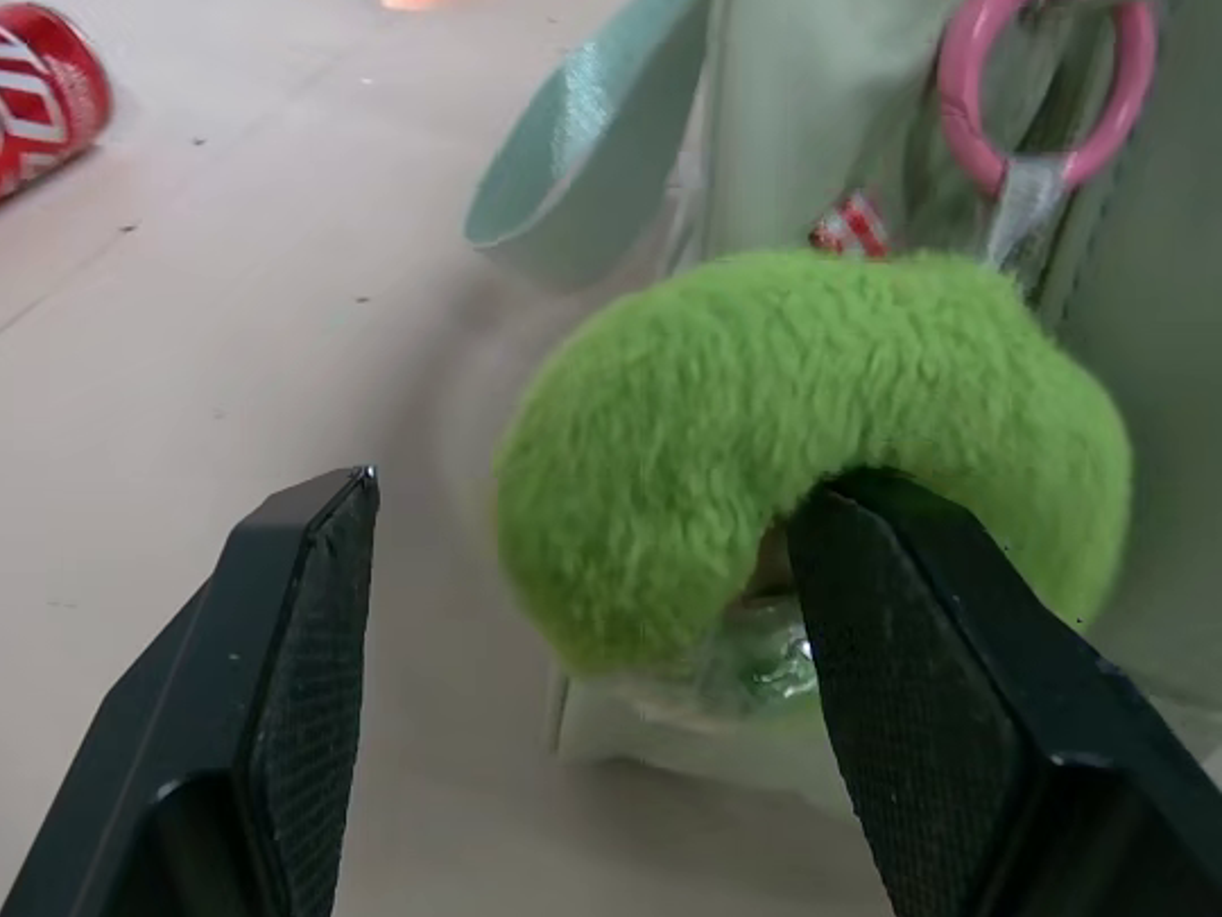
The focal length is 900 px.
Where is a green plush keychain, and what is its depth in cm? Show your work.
Pixel: (806, 453)
Opposite edges: (497, 484), (1123, 422)
Span in pixels = √((1123 - 497)² + (484 - 422)²) = 629 px
Real span ≈ 6.3 cm
Distance from the camera = focal length · real span / span in pixels = 900 · 6.3 / 629 = 9.0 cm
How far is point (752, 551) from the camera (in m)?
0.089
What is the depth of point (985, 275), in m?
0.093
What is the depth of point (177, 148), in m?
0.361
